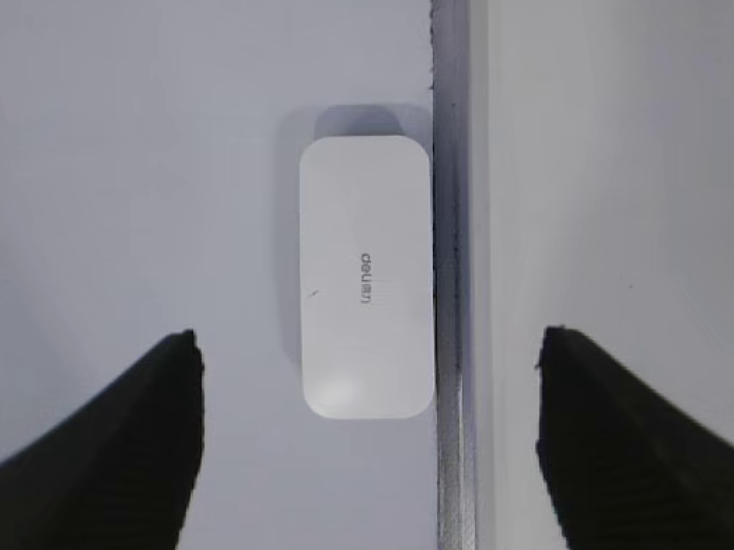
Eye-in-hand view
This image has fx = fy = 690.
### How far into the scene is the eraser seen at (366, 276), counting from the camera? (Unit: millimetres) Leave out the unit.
318

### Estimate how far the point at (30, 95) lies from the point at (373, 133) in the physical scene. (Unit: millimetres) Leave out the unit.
178

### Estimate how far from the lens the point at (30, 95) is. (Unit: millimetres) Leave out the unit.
353

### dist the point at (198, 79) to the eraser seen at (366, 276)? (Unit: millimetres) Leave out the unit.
137

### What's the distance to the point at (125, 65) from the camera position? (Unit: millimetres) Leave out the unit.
351

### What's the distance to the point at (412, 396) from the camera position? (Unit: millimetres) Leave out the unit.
325

